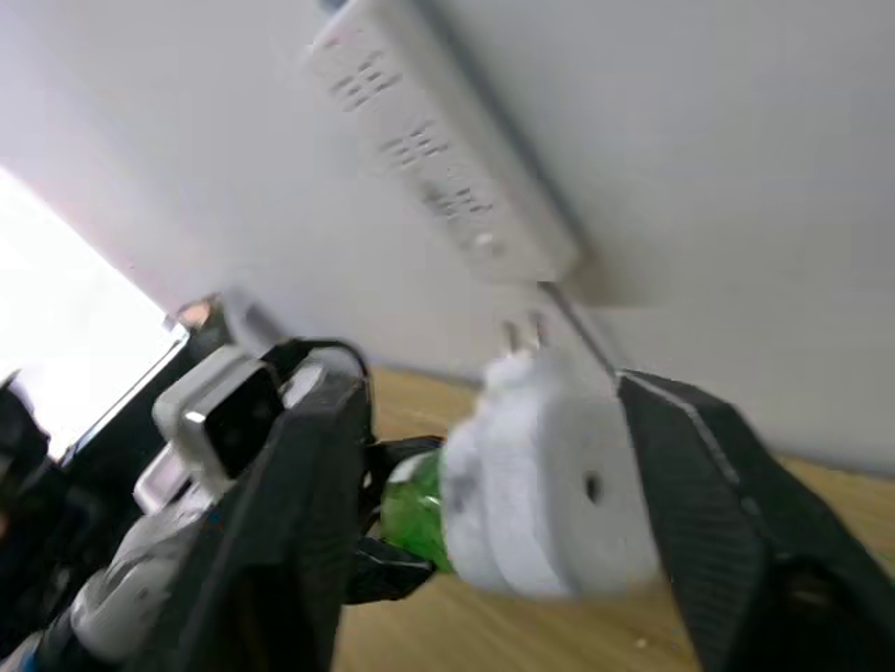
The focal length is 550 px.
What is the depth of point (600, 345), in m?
0.42
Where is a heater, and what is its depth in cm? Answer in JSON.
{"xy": [560, 490], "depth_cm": 11.8}
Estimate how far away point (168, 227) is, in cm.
90.5
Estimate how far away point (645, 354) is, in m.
0.40
